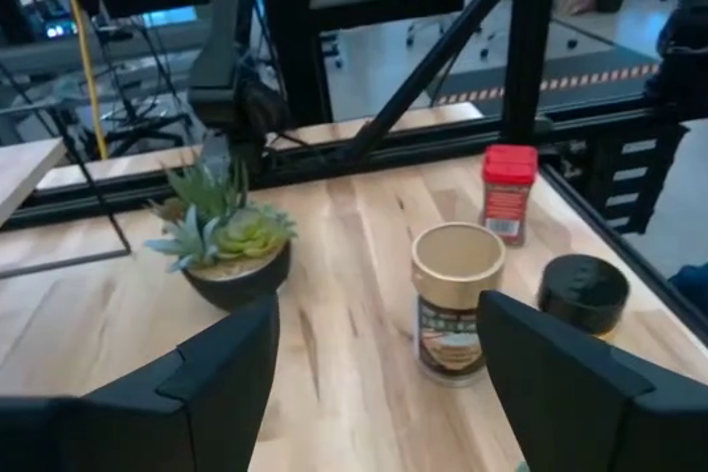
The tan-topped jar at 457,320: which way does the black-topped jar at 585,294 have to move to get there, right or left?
Left.
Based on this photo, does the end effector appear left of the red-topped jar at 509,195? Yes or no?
Yes.
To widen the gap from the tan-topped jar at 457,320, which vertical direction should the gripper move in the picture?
Up.
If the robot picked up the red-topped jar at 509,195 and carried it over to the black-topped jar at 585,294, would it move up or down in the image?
Down.
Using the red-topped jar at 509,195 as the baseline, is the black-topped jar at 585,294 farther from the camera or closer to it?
Closer.
